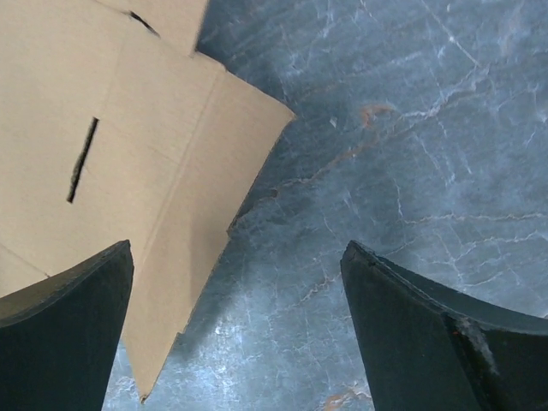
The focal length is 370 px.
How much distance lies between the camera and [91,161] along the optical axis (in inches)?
9.07

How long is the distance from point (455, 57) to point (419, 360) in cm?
17.3

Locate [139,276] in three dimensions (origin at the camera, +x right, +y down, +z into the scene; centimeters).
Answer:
(-8.2, 4.3, 22.1)

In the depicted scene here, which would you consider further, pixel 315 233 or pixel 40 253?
pixel 40 253

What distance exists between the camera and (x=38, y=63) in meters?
0.234

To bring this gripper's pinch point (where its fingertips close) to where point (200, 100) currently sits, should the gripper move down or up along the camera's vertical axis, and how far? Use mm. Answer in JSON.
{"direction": "up", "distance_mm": 76}

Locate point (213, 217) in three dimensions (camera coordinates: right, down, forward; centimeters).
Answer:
(-3.4, 0.7, 20.7)

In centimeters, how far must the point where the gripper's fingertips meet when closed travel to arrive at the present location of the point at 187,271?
7.6

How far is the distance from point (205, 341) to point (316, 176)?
0.120m

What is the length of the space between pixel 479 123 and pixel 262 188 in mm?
119

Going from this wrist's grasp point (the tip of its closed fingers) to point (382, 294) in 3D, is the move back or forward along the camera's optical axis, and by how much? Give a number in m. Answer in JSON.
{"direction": "back", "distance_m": 0.041}

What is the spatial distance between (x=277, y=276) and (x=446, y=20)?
0.166 meters

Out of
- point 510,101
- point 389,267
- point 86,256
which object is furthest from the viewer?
point 86,256

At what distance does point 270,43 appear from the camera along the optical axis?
22.2cm

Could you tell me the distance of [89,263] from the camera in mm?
111

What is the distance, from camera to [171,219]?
0.213 metres

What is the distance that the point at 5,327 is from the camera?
6.3 centimetres

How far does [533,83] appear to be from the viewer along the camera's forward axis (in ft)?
0.640

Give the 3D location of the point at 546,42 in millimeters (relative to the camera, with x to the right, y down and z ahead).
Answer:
(134, -81, 195)

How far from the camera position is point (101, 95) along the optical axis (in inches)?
8.83

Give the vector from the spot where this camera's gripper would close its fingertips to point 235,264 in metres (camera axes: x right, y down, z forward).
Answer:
(-0.008, 0.018, 0.073)

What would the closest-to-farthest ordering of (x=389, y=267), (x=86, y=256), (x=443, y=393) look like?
1. (x=443, y=393)
2. (x=389, y=267)
3. (x=86, y=256)

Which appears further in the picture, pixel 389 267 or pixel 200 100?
pixel 200 100

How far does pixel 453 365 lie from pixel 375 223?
0.136 m

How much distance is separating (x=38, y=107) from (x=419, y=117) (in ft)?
0.790

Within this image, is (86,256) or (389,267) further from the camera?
(86,256)

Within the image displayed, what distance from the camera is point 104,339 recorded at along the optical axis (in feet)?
0.363
